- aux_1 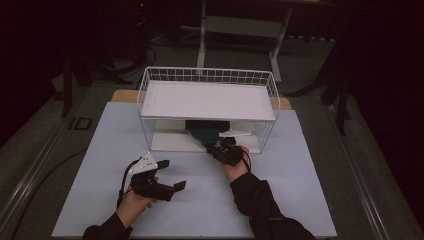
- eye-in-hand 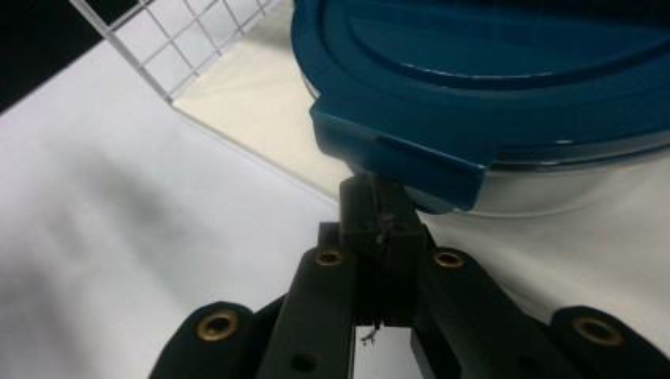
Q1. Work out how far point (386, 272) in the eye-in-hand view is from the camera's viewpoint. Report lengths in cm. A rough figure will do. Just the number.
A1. 8

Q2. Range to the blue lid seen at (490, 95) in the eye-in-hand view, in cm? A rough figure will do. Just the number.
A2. 8

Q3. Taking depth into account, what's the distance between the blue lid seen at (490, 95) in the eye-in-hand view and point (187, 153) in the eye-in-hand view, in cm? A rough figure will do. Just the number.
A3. 20

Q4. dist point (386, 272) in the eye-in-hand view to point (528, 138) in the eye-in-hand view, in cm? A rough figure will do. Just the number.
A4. 4

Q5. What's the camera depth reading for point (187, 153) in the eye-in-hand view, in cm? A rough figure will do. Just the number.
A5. 23

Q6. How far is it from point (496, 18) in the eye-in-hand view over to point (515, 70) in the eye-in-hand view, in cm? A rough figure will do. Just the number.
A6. 2

